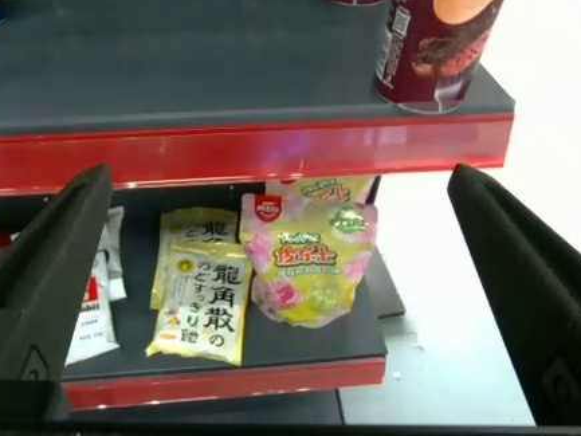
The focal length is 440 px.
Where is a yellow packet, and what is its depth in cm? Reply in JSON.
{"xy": [201, 314], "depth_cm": 65.6}
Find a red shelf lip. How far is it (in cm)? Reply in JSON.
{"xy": [20, 165], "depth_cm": 30.3}
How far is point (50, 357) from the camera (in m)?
0.087
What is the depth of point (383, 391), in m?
1.113
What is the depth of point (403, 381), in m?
1.131
